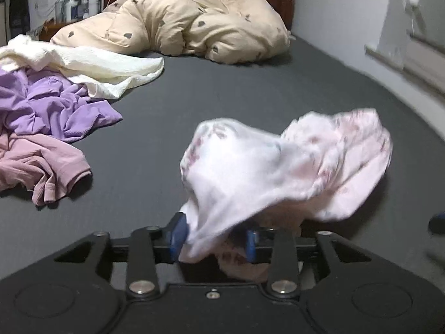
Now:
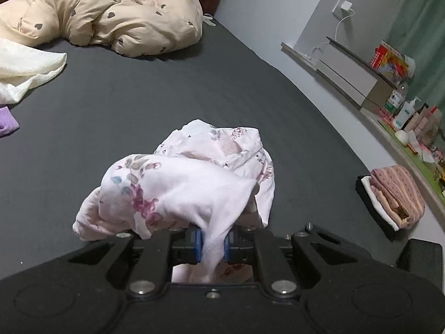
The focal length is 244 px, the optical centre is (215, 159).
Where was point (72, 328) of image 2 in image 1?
on the gripper
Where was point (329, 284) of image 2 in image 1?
on the gripper
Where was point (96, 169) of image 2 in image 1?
hidden
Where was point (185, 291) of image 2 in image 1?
on the gripper
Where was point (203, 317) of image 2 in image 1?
on the gripper
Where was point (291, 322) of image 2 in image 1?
on the gripper
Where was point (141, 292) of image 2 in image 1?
on the gripper
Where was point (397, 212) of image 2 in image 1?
out of view
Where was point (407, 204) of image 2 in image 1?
out of view
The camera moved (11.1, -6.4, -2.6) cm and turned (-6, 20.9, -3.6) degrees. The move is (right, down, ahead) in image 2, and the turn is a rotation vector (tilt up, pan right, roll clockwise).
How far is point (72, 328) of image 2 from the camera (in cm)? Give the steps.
Same point in image 1: it moves with the camera, so can't triangulate
Depth ≈ 3.5 cm
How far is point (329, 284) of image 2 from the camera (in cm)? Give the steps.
Same point in image 1: it moves with the camera, so can't triangulate
Depth ≈ 5.5 cm
